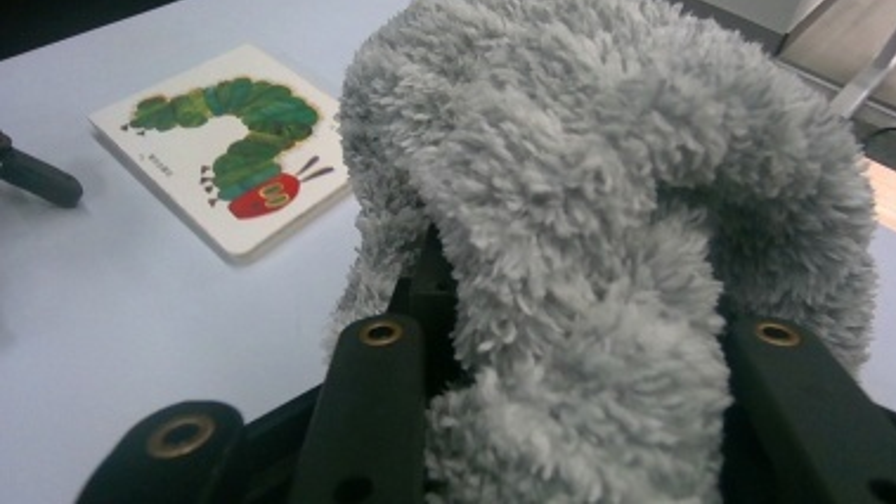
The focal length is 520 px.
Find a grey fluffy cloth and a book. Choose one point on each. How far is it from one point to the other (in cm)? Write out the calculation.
Grey fluffy cloth: at (627, 166), depth ≈ 7.1 cm
Book: at (223, 136), depth ≈ 34.7 cm
Gap across the image ≈ 21.1 cm
Depth gap = 34.7 − 7.1 = 27.6 cm
Straight-line distance = √(gap across the image² + depth gap²) = √(21.1² + 27.6²) = 34.7 cm
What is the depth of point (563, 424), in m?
0.064
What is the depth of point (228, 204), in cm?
31.1
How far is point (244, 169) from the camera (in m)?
0.330
